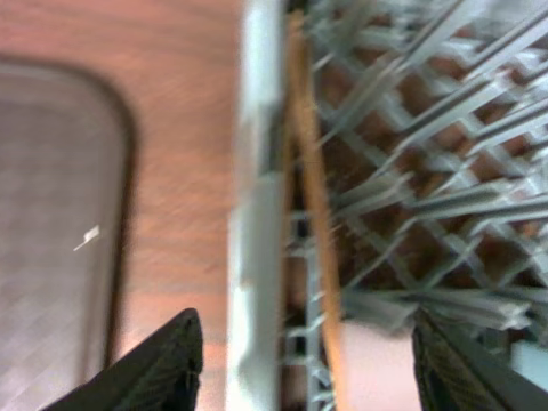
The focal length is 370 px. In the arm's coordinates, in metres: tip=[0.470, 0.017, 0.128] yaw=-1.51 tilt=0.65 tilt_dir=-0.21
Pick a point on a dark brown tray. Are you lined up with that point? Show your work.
Dark brown tray: at (35, 144)
Where the gripper would land if lowered vertically: (278, 321)
Gap right in the image ≈ -0.128 m
Gap up in the image ≈ 0.087 m
Image right, in the arm's axes = (cos(yaw), sin(yaw)) = (cos(-1.51), sin(-1.51)) = (0.061, -0.998)
Image up, in the arm's axes = (-sin(yaw), cos(yaw)) = (0.998, 0.061)
Move = gap right · image right + gap up · image up = -0.128 · (0.061, -0.998) + 0.087 · (0.998, 0.061) = (0.079, 0.133) m
New position = tip + move = (0.470, 0.017) + (0.079, 0.133) = (0.549, 0.150) m
Length of the move = √(0.079² + 0.133²) = 0.155 m
Lined up (within 0.02 m)? 0.155 ≥ 0.02, so no
